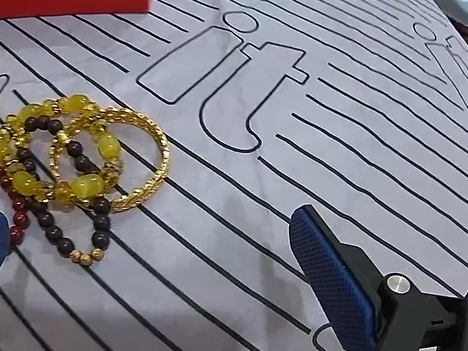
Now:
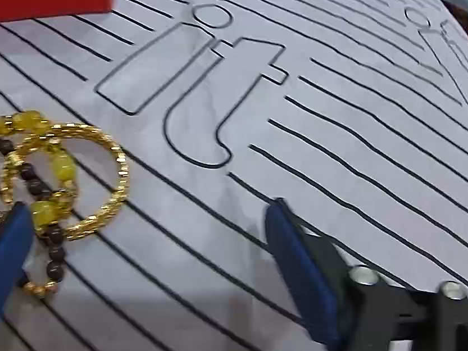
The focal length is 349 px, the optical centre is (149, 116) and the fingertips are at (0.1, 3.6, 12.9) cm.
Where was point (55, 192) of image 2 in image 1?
[101, 168]
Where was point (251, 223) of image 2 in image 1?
[278, 200]
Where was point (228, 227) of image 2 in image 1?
[257, 202]
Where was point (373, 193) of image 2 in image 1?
[384, 181]
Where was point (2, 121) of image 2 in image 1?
[48, 104]
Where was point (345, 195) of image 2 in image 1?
[359, 181]
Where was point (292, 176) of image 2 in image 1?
[314, 162]
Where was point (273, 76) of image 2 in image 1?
[295, 77]
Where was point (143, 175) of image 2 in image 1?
[182, 156]
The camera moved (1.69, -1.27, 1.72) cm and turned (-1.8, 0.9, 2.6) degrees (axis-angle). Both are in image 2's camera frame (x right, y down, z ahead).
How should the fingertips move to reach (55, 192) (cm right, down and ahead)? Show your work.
Match in image 1: (101, 168)
Lens distortion: too large to triangulate
Estimated depth ≈ 14.2 cm
Right of the camera ≈ -4.0 cm
Down from the camera ≈ 3.2 cm
From the fingertips = (right, down, depth) − fingertips = (-4.0, 3.2, 14.2) − (0.1, 3.6, 12.9) = (-4.1, -0.4, 1.3) cm
Between the fingers? maybe
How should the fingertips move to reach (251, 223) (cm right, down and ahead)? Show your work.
Match in image 1: (278, 200)
Lens distortion: significant, but it mostly cancels in the depth
Corrected for the turn = (278, 200) rotated by (1.8, -0.9, -2.6) degrees = (274, 182)
Disparity in y = 182 − 223 = -41 px
Pixels from centre = 182 − 116 = 66 px
Depth = (focal length × move down − pixels from centre × move ahead) ÷ disparity = (349 × (-1.27) − 66 × 1.72) ÷ (-41) = (-443.23 − 113.52) ÷ (-41) = -556.75 ÷ (-41) = 13.6 cm
Right of the camera ≈ 4.3 cm
Down from the camera ≈ 4.5 cm
From the fingertips = (right, down, depth) − fingertips = (4.3, 4.5, 13.6) − (0.1, 3.6, 12.9) = (4.2, 0.9, 0.7) cm
Between the fingers? maybe
